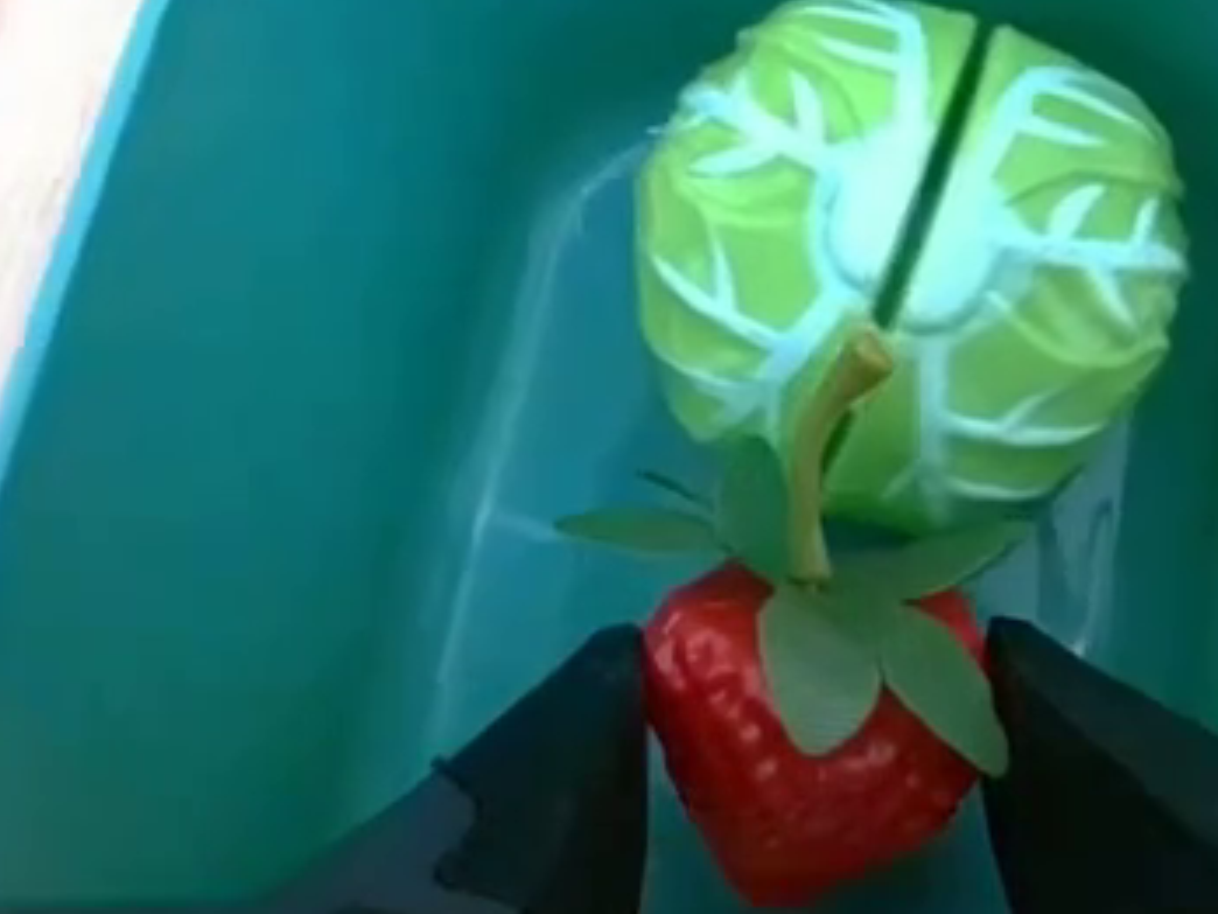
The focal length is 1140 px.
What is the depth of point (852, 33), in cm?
10.2
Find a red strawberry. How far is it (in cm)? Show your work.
Pixel: (810, 817)
Edges: (646, 638), (889, 859)
Apparent span = sqrt((889 - 646)**2 + (859 - 638)**2) = 328 px
Actual span ~ 2.7 cm
Depth = focal length * actual span / apparent span = 1140 * 2.7 / 328 = 9.4 cm
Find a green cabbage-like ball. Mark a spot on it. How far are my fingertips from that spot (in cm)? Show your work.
Where the fingertips would meet: pixel (812, 670), depth ~ 10.9 cm
Green cabbage-like ball: pixel (1020, 302), depth ~ 9.4 cm
Ahead = object depth - fingertip depth = 9.4 - 10.9 = -1.5 cm
Right of the fingertips ~ 1.6 cm
Down from the fingertips ~ -3.3 cm
Distance = sqrt(ahead**2 + right**2 + down**2) = sqrt((-1.5)**2 + 1.6**2 + (-3.3)**2) = 4.0 cm
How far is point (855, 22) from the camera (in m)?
0.102
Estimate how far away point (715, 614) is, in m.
0.094
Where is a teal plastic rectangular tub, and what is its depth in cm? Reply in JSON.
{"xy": [264, 590], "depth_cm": 12.0}
